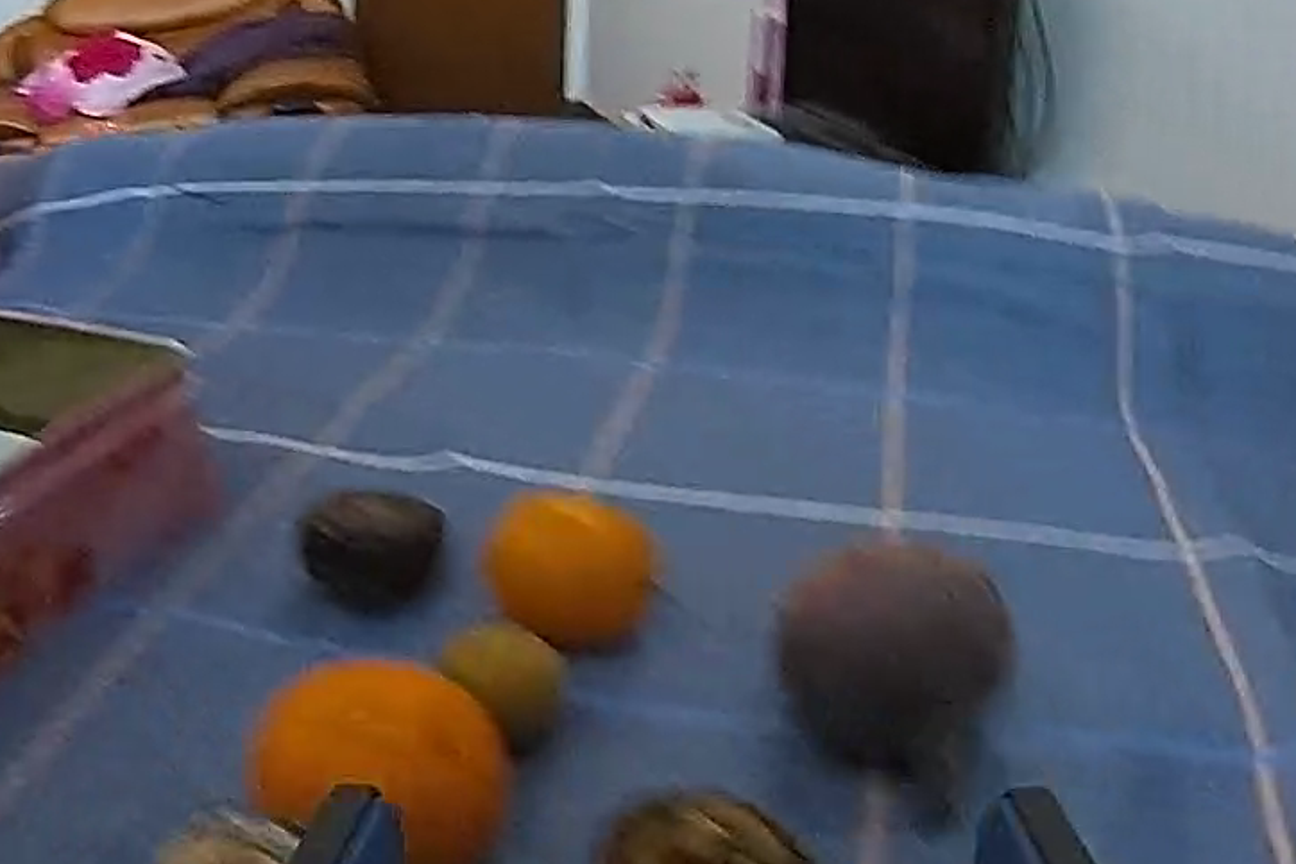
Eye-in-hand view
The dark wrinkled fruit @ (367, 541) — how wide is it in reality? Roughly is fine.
around 35 millimetres
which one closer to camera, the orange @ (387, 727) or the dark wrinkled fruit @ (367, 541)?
the orange
